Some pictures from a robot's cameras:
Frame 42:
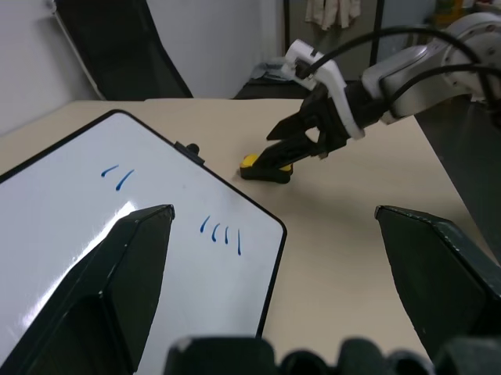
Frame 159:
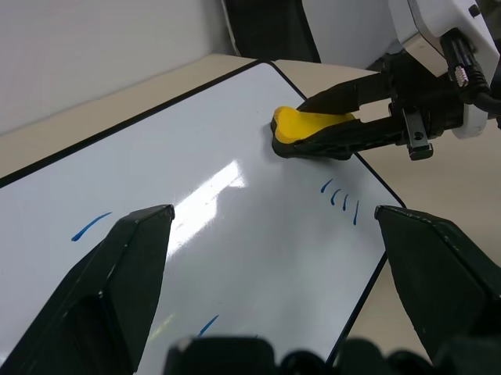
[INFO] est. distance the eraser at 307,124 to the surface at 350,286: 122 millimeters
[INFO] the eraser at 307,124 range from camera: 227 millimeters
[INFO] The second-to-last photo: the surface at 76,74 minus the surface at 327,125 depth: 477 millimeters
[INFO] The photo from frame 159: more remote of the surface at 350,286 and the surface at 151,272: the surface at 350,286
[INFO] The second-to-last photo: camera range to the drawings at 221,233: 265 millimeters
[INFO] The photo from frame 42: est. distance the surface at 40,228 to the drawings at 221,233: 131 millimeters
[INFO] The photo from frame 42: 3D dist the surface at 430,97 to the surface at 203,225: 236 millimeters
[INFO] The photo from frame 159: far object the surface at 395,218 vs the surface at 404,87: the surface at 404,87
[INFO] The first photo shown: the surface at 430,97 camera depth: 282 millimeters
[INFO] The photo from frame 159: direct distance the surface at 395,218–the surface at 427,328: 32 millimeters
